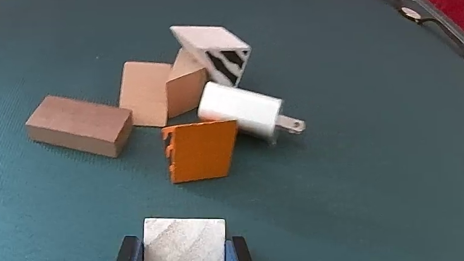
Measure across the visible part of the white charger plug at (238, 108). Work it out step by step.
Physical size ≈ 5.9 cm
Opposite edges: (202, 96), (303, 131)
Size in pixels = √((303 − 202)² + (131 − 96)²) = 107 px
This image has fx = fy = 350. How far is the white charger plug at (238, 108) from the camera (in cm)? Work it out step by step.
Depth = focal length × physical size / size in pixels = 350 × 5.9 / 107 = 19.3 cm
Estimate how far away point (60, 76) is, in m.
0.243
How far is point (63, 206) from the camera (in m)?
0.170
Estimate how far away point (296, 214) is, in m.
0.172
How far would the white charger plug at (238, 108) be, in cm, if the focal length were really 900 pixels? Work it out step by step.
Depth = focal length × physical size / size in pixels = 900 × 5.9 / 107 = 49.6 cm
